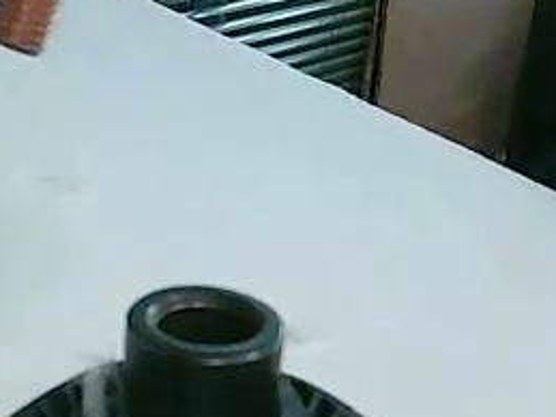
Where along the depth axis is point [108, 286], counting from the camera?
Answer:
32.8 centimeters, roughly.
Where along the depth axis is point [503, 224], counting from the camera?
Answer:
42.1 centimeters, roughly.
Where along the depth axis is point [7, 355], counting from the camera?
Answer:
28.9 centimeters, roughly.
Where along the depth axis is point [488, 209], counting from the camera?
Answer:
43.0 centimeters, roughly.
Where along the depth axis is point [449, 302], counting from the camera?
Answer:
36.1 centimeters, roughly.
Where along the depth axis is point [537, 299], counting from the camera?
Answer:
37.6 centimeters, roughly.
